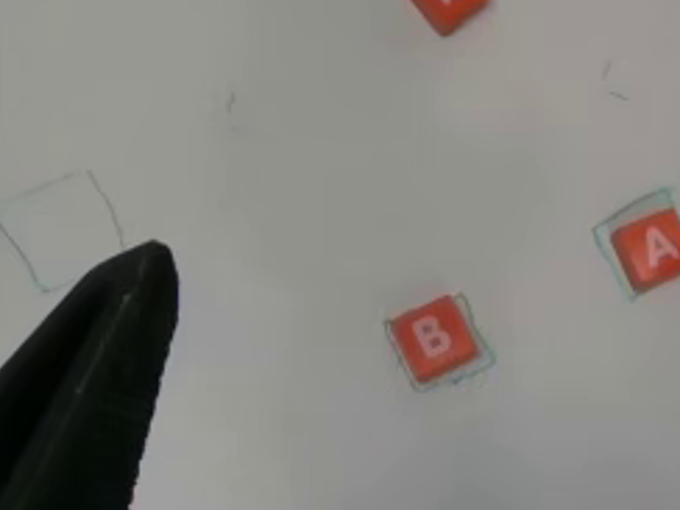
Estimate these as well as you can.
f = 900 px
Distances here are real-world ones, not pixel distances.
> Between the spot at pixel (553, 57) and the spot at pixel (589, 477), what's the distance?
20.6 centimeters
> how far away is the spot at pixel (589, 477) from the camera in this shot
39.7 centimeters
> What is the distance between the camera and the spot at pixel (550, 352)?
41.1 centimeters
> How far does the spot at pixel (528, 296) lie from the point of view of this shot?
41.8 centimeters
